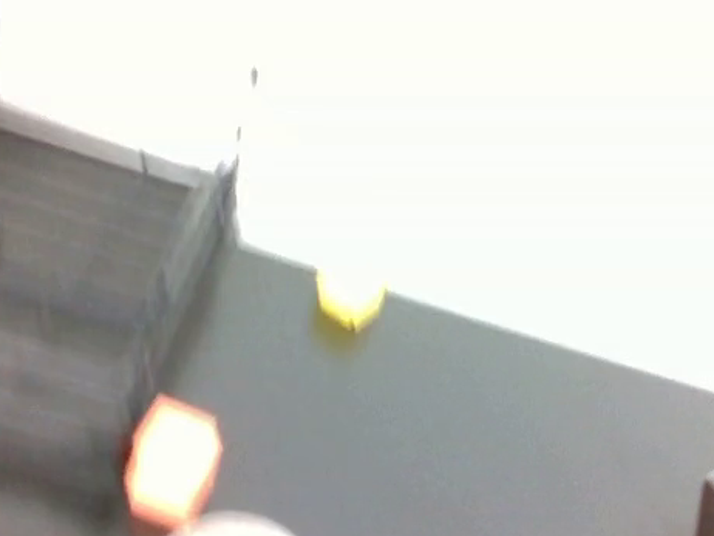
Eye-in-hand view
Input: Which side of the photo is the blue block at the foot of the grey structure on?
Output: That block is orange-red, not blue, and it is on the left side.
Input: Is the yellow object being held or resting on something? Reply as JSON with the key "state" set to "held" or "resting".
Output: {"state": "resting"}
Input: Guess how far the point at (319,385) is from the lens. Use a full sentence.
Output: Relative to the camera, the point at (319,385) sits at a depth of 64.9 cm.
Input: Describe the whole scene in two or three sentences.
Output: A grey surface holds a yellow block-like object near its far edge and an orange-red block-like object at the lower left, beside a grey box-like structure. The background is washed out to white by strong overexposure. A pale rounded shape pokes in at the bottom edge, and part of a dark object shows at the lower right.
